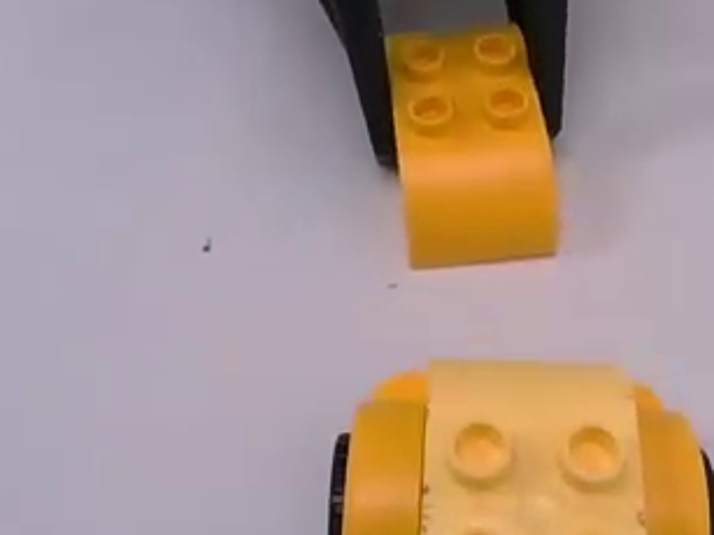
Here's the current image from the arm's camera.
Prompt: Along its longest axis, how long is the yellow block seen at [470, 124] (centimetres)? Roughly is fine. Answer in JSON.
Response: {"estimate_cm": 5}

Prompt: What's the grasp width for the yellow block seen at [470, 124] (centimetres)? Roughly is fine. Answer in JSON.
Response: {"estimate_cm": 3}

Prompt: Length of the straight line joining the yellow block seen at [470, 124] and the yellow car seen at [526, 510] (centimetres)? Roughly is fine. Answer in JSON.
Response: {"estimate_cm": 9}

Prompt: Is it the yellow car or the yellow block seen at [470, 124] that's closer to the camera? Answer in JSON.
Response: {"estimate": "yellow car"}

